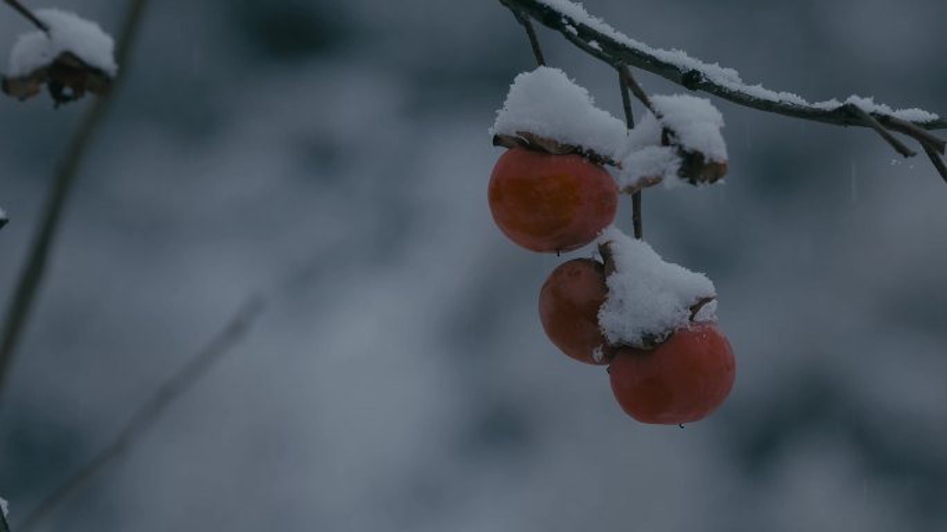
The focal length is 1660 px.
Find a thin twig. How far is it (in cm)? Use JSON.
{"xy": [629, 122], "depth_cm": 61.3}
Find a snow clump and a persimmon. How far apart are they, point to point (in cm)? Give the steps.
Snow clump: pixel (648, 294), depth ~ 63.6 cm
Persimmon: pixel (550, 200), depth ~ 63.0 cm
Difference in the image plane ~ 5.2 cm
Depth difference = 63.6 - 63.0 = 0.6 cm
Straight-line distance = sqrt(difference in the image plane**2 + depth difference**2) = sqrt(5.2**2 + 0.6**2) = 5.2 cm
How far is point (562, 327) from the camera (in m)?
0.643
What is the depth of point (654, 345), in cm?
64.8
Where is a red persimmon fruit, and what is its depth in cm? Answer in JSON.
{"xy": [674, 376], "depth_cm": 63.9}
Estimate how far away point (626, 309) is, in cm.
63.8
